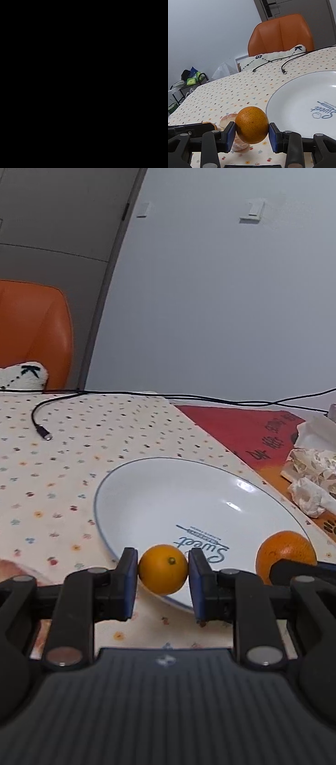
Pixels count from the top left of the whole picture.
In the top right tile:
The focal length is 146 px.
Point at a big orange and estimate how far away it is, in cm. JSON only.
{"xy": [252, 124], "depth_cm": 13.1}
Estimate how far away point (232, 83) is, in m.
0.543
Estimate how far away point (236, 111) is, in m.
0.366
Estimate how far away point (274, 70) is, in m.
0.506
